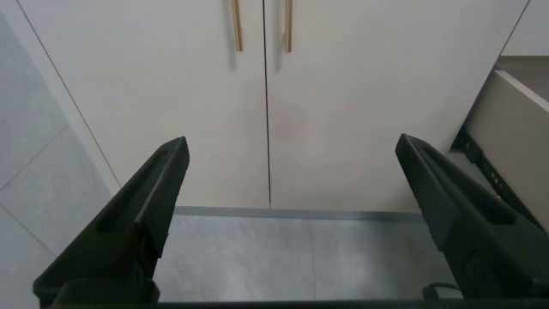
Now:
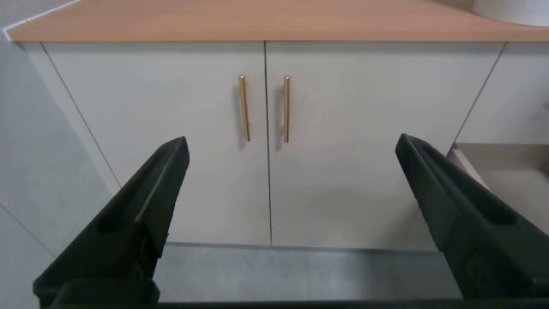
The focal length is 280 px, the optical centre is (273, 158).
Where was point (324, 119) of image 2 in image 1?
[335, 23]
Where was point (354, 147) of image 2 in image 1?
[370, 65]
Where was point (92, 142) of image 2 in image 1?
[49, 62]
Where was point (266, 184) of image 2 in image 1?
[263, 122]
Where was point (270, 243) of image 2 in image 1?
[269, 206]
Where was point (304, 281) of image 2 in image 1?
[307, 251]
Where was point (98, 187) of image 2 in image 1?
[61, 126]
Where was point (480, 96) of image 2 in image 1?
out of view
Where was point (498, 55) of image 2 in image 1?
out of view
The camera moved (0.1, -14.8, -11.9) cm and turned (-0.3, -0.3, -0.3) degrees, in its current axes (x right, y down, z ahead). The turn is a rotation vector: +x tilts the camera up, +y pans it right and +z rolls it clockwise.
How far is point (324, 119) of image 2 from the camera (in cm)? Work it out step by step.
Match in image 1: (335, 23)
Lens distortion: small
Without the rotation = (335, 23) rotated by (0.3, 0.3, 0.3) degrees = (337, 21)
Parallax in y = 21 − 119 = -98 px
Pixels from centre = 21 − 158 = -137 px
Depth = (focal length × move down − pixels from centre × move ahead) / parallax = (280 × (-14.8) − (-137) × (-11.9)) / (-98) = (-4144 − 1630.3) / (-98) = -5774.3 / (-98) = 58.9 cm
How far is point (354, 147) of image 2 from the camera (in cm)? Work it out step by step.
Match in image 1: (370, 65)
Lens distortion: small
Without the rotation = (370, 65) rotated by (0.3, 0.3, 0.3) degrees = (372, 64)
Parallax in y = 64 − 147 = -83 px
Pixels from centre = 64 − 158 = -94 px
Depth = (focal length × move down − pixels from centre × move ahead) / parallax = (280 × (-14.8) − (-94) × (-11.9)) / (-83) = (-4144 − 1118.6) / (-83) = -5262.6 / (-83) = 63.4 cm
